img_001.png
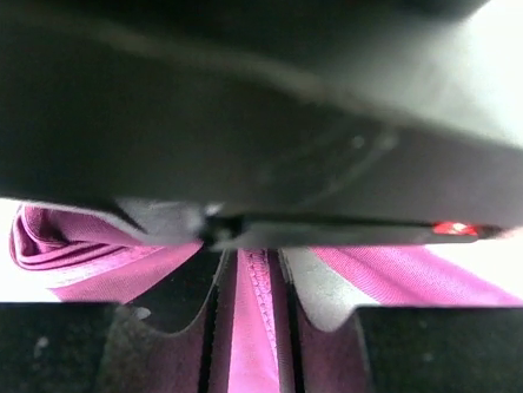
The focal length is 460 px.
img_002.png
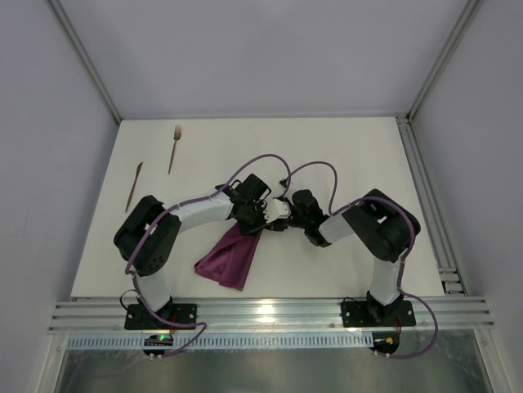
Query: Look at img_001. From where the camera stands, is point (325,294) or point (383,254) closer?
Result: point (325,294)
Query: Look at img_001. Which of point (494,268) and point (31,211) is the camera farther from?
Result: point (494,268)
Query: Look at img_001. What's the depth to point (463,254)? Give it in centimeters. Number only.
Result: 16.9
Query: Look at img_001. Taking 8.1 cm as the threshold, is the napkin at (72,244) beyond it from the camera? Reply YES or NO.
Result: YES
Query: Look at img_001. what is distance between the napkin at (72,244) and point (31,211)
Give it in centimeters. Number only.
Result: 1.7
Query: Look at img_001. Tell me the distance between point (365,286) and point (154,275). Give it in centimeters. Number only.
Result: 7.2
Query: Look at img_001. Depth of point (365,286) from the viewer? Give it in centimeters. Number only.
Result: 16.3
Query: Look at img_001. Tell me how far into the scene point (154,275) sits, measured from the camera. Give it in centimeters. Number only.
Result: 15.5
